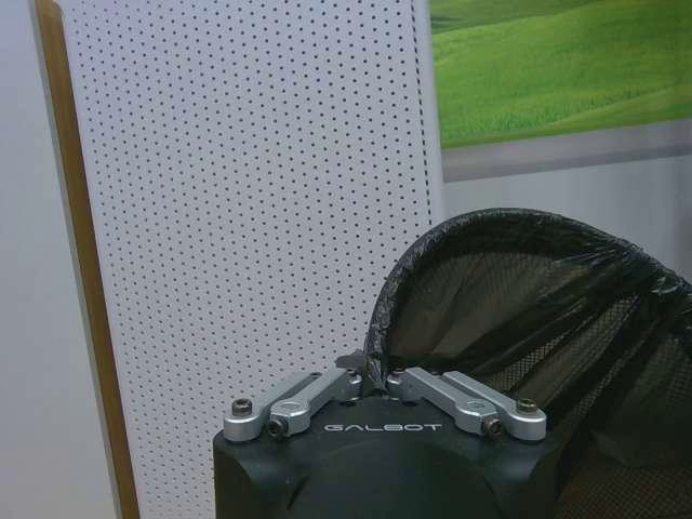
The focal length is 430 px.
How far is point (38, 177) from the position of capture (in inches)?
27.60

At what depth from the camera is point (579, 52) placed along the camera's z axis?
3.358 ft

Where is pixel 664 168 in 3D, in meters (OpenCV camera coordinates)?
(0.772, -0.241, 1.029)

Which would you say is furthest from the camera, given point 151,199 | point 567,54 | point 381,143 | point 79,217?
point 567,54

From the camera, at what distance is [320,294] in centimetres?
63.5

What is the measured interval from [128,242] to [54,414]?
1.182 ft

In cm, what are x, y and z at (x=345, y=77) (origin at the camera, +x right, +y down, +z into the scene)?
(-0.3, -26.6, 59.5)

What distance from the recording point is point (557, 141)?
1.05 meters

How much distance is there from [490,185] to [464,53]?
0.34 metres

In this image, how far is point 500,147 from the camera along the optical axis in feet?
3.53

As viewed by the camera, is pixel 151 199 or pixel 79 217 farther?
pixel 79 217

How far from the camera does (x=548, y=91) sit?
1.04m

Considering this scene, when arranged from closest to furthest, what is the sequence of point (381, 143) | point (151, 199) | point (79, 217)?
1. point (381, 143)
2. point (151, 199)
3. point (79, 217)

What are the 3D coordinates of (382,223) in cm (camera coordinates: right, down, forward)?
(4.9, -6.2, 61.2)

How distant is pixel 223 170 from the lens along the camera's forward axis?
0.63 metres

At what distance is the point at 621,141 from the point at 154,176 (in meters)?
1.05

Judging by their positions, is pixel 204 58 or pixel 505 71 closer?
pixel 204 58

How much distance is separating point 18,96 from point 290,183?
48.4 centimetres

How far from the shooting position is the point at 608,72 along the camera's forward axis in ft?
3.35

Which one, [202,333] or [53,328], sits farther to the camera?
[53,328]

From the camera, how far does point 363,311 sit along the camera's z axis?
24.74 inches

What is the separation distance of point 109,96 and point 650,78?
1.16m

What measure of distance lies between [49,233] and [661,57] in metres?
1.35
